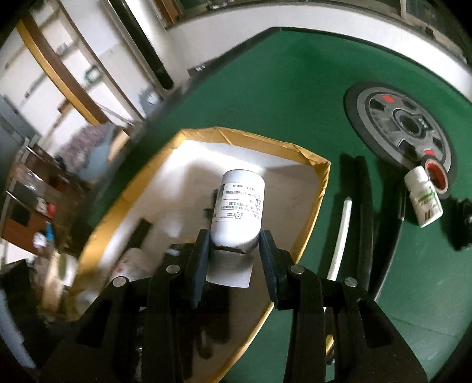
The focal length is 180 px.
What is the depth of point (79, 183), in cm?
97.3
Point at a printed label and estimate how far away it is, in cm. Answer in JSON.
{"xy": [238, 201], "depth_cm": 11.8}
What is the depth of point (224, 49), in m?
1.197
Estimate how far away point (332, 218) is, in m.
0.151
